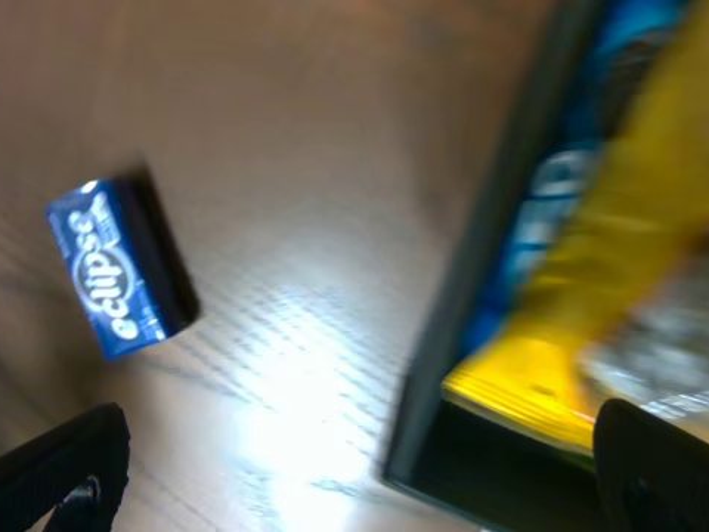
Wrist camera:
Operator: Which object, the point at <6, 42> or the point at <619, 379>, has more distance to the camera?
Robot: point at <6, 42>
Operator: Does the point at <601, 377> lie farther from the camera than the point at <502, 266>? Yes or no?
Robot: no
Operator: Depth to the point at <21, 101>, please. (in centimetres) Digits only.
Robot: 23.4
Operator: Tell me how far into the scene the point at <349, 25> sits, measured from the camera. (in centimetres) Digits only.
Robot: 19.8
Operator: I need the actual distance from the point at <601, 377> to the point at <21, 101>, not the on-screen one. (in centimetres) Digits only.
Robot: 27.8
